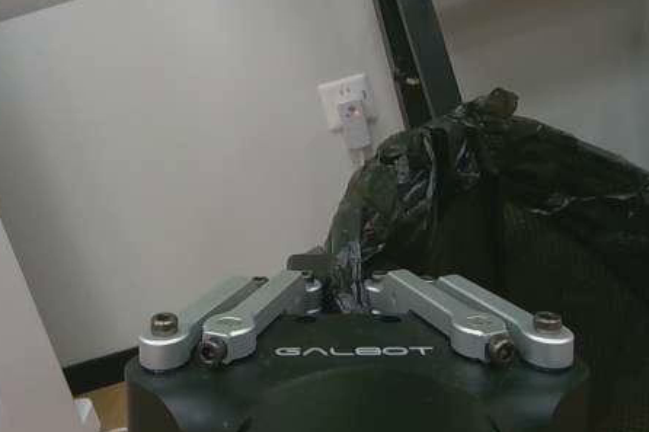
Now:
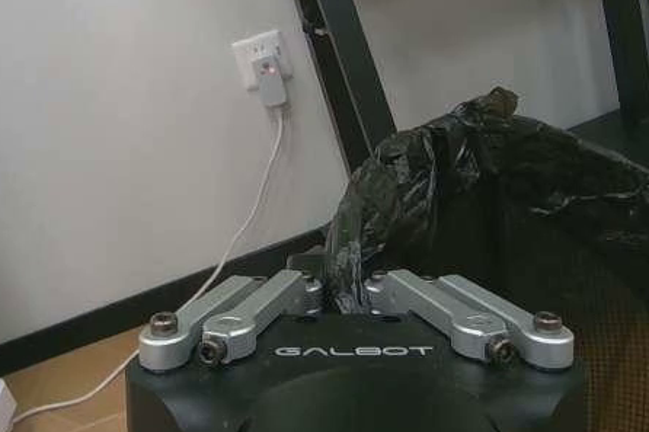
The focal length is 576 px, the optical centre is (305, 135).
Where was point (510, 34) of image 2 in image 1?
[599, 85]
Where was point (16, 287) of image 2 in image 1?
[102, 308]
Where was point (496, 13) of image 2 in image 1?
[586, 64]
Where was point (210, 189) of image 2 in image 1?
[290, 226]
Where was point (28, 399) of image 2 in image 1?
[109, 418]
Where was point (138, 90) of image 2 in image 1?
[228, 127]
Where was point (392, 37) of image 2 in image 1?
[477, 84]
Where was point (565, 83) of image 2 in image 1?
out of view
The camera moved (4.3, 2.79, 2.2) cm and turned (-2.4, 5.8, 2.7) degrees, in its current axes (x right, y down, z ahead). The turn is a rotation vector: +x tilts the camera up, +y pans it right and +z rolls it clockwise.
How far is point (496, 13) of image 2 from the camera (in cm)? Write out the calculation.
In image 1: (586, 64)
Lens distortion: small
Without the rotation = (586, 64) rotated by (2.4, -5.8, -2.7) degrees = (515, 32)
Disparity in x = 515 - 496 = 19 px
Pixels from centre = 515 - 305 = 210 px
Depth = (focal length * move right - pixels from centre * move ahead) / disparity = (576 * 4.3 - 210 * 2.2) / 19 = (2476.8 - 462) / 19 = 2014.8 / 19 = 106.0 cm
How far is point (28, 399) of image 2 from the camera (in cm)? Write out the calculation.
In image 1: (109, 418)
Lens distortion: small
Without the rotation = (109, 418) rotated by (2.4, -5.8, -2.7) degrees = (60, 409)
Disparity in x = 60 - 28 = 32 px
Pixels from centre = 60 - 305 = -245 px
Depth = (focal length * move right - pixels from centre * move ahead) / disparity = (576 * 4.3 - (-245) * 2.2) / 32 = (2476.8 - (-539)) / 32 = 3015.8 / 32 = 94.2 cm
